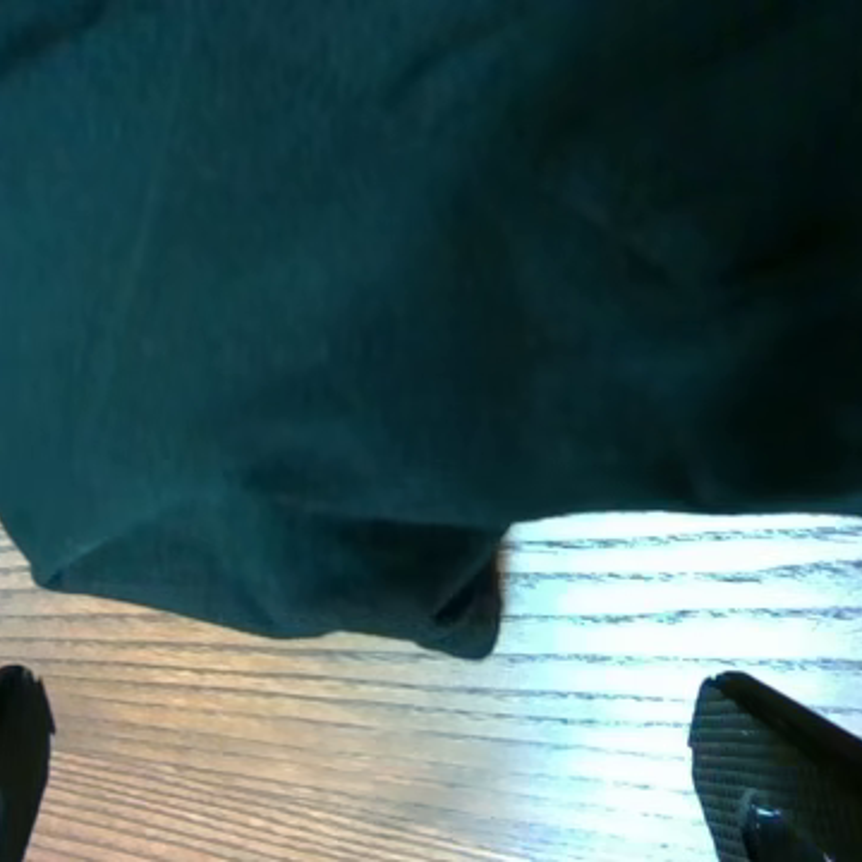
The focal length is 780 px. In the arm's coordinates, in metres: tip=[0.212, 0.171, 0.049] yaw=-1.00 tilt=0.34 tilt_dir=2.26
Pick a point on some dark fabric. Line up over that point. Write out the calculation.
Dark fabric: pixel (389, 276)
Where the gripper would land: (451, 531)
Error right in the image ≈ -0.013 m
Error up in the image ≈ 0.041 m
Image right, in the arm's axes = (cos(yaw), sin(yaw)) = (cos(-1.00), sin(-1.00)) = (0.540, -0.841)
Image up, in the arm's axes = (-sin(yaw), cos(yaw)) = (0.841, 0.540)
Move = error right × image right + error up × image up = -0.013 × (0.540, -0.841) + 0.041 × (0.841, 0.540) = (0.027, 0.033) m
Goal = tip + move = (0.212, 0.171) + (0.027, 0.033) = (0.239, 0.204) m
Distance to move = √(0.027² + 0.033²) = 0.043 m
Lined up already (within 0.02 m)? 0.043 ≥ 0.02, so no
